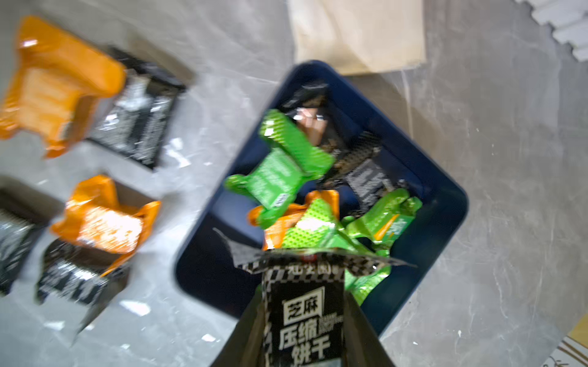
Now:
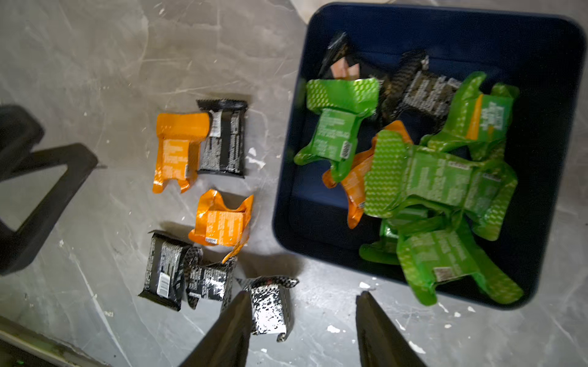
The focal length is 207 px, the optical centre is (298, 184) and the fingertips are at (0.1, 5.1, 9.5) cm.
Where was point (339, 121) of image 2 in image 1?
[284, 171]
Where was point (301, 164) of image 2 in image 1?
[230, 189]
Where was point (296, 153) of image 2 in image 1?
[230, 175]
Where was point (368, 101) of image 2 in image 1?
[319, 167]
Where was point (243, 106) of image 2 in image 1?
[181, 86]
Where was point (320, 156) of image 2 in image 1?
[253, 194]
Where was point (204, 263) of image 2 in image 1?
[78, 259]
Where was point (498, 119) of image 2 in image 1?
[399, 228]
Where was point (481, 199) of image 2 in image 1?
[362, 277]
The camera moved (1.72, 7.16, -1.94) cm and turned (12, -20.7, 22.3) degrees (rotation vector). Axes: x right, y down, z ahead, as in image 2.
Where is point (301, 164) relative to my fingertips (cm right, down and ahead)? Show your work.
Same point in image 1: (230, 189)
Lens distortion: small
Corrected for the turn = (230, 189) rotated by (-12, 20.7, -22.3) degrees = (320, 242)
Parallax in y = 242 − 164 = 78 px
Pixels from centre = 242 − 184 = 58 px
Depth = (focal length × move down − pixels from centre × move ahead) ÷ parallax = (207 × 7.16 − 58 × (-1.94)) ÷ 78 = (1482.12 − (-112.52)) ÷ 78 = 1594.64 ÷ 78 = 20.4 cm
Right of the camera ≈ 0.3 cm
Down from the camera ≈ -1.8 cm
Offset = (right, down, depth) − fingertips = (0.3, -1.8, 20.4) − (0.1, 5.1, 9.5) = (0.2, -6.9, 10.9) cm
Between the fingers? no
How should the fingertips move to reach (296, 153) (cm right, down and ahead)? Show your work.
Same point in image 1: (230, 175)
Lens distortion: small
Corrected for the turn = (230, 175) rotated by (-12, 20.7, -22.3) degrees = (315, 229)
Parallax in y = 229 − 153 = 76 px
Pixels from centre = 229 − 184 = 45 px
Depth = (focal length × move down − pixels from centre × move ahead) ÷ parallax = (207 × 7.16 − 45 × (-1.94)) ÷ 76 = (1482.12 − (-87.3)) ÷ 76 = 1569.42 ÷ 76 = 20.7 cm
Right of the camera ≈ -0.2 cm
Down from the camera ≈ -2.8 cm
Offset = (right, down, depth) − fingertips = (-0.2, -2.8, 20.7) − (0.1, 5.1, 9.5) = (-0.3, -7.9, 11.2) cm
Between the fingers? no
